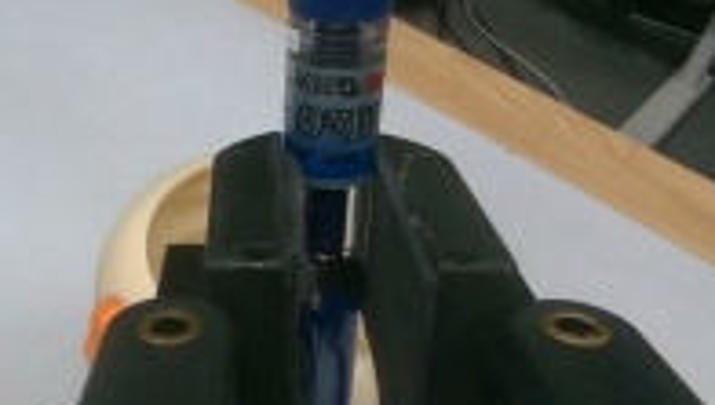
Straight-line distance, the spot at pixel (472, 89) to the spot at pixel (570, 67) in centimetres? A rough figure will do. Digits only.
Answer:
131
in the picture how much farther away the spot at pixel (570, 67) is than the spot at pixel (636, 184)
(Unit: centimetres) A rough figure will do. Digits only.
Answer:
128
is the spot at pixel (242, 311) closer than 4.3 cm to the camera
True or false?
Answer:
False.
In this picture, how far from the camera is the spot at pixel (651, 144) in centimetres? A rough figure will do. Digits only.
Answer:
155
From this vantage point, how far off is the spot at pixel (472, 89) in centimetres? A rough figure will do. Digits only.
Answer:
51
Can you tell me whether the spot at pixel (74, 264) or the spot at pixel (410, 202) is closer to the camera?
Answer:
spot at pixel (410, 202)
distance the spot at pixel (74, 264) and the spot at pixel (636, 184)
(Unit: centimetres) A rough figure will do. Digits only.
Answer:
32
